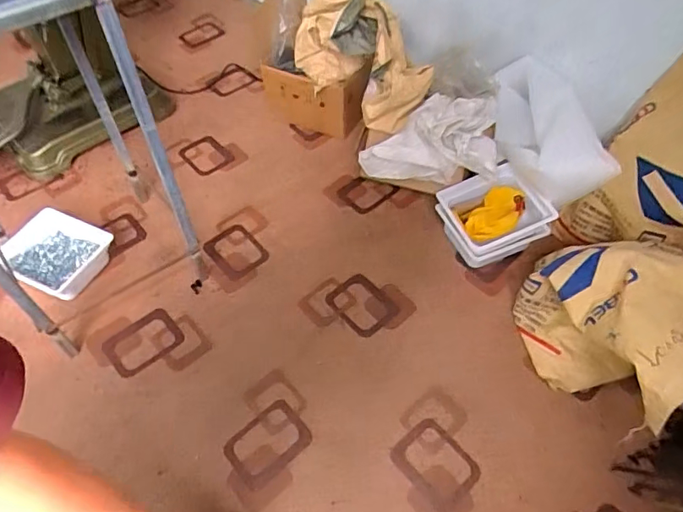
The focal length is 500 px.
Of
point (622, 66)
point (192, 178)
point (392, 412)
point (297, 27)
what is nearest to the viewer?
point (392, 412)

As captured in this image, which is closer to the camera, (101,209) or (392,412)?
(392,412)

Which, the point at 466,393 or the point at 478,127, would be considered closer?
the point at 466,393

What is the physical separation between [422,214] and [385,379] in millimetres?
533

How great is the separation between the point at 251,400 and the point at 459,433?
0.514 metres

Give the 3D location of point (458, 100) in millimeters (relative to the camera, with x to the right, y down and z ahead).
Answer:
(337, -450, 1433)

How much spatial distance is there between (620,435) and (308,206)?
3.554 feet

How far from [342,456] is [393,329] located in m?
0.362

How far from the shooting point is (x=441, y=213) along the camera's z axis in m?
1.452

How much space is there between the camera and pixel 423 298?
141.4 cm

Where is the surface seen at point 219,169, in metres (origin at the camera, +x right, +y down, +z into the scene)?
(-0.427, -0.303, 1.738)

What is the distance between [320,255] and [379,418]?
0.526m

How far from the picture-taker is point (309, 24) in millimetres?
1546

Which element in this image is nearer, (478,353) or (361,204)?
(478,353)

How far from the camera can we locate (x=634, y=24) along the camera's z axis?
1.335 metres

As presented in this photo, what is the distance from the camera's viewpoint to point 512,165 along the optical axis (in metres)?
1.417

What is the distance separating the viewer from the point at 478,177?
1439 mm

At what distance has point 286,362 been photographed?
1.305m

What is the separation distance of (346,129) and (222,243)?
0.592 m

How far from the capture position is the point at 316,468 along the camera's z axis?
3.776 ft

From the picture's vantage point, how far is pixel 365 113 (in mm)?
1430

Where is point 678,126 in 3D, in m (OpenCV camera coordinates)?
(0.826, -0.318, 1.219)

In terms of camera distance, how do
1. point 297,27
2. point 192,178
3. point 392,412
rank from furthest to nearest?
point 192,178 > point 297,27 > point 392,412
